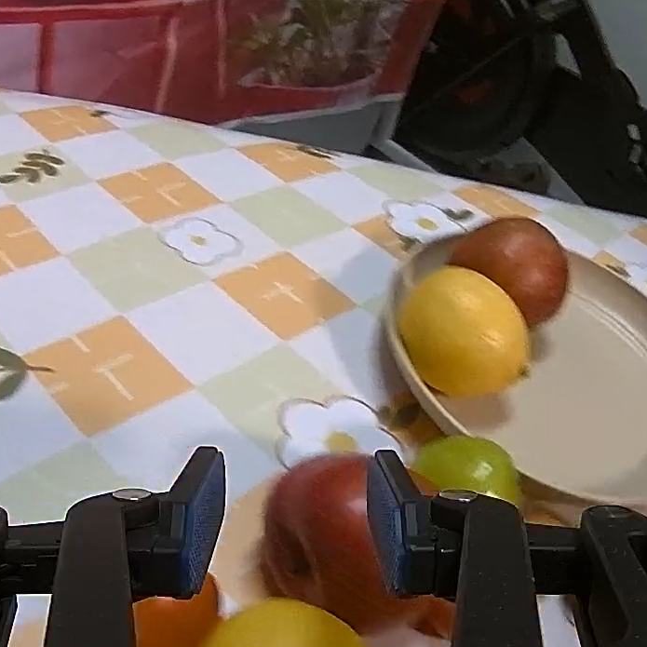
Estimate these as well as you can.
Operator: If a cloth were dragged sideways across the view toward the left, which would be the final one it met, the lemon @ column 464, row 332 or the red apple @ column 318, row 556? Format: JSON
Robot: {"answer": "the red apple"}
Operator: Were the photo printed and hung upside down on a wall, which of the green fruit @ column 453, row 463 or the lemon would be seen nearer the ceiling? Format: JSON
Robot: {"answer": "the green fruit"}
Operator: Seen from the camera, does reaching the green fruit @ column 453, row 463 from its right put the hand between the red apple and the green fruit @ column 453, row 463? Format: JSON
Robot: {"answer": "no"}
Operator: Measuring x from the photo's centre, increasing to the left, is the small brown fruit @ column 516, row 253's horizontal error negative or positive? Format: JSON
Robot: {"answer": "negative"}
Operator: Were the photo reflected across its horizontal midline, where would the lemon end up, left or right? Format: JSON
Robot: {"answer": "right"}
